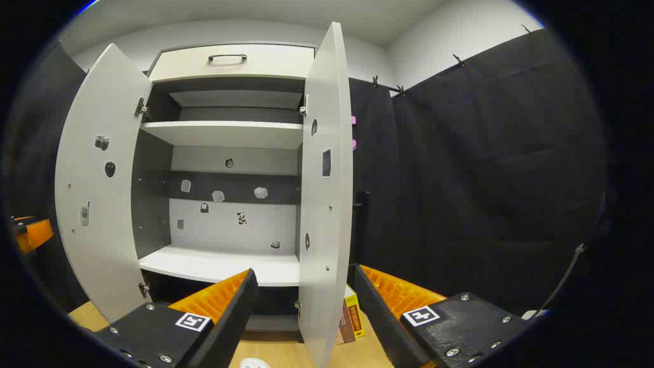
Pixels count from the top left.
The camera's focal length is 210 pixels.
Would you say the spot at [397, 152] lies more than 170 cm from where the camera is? no
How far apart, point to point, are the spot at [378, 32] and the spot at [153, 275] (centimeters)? 268.3 cm
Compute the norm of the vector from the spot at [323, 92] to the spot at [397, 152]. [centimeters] 73.8 cm
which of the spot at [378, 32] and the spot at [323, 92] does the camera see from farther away the spot at [378, 32]
